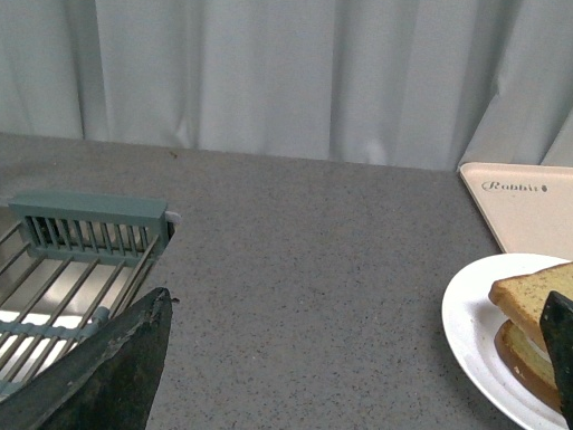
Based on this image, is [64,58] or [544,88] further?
[64,58]

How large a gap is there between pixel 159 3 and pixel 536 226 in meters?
0.583

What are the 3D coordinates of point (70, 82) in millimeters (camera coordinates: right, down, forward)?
(-326, -201, 693)

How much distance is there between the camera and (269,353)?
383mm

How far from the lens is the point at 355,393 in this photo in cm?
35.0

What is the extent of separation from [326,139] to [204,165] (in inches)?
7.50

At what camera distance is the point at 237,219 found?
0.566 m

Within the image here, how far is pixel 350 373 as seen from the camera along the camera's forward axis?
366mm

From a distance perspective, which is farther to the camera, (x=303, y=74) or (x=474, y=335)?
(x=303, y=74)

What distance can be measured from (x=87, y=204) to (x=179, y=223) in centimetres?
10.9

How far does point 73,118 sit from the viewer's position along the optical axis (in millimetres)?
725

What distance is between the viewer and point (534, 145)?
663 millimetres

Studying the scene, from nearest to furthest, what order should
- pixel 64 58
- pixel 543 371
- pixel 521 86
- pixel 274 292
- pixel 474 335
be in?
pixel 543 371
pixel 474 335
pixel 274 292
pixel 521 86
pixel 64 58

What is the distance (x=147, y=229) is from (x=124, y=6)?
31.1 centimetres

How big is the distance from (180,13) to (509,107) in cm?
47.9

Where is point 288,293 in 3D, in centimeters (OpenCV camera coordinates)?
(0.3, 7.9, 44.9)

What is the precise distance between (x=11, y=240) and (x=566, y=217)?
0.730m

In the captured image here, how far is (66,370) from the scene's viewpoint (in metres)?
0.072

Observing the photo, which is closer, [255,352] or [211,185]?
[255,352]

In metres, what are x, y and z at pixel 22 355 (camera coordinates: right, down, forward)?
(-0.242, 0.129, 0.418)

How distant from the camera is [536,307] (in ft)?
1.130

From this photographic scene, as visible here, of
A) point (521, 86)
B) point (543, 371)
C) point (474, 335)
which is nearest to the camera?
point (543, 371)

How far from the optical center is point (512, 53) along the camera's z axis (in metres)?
0.575
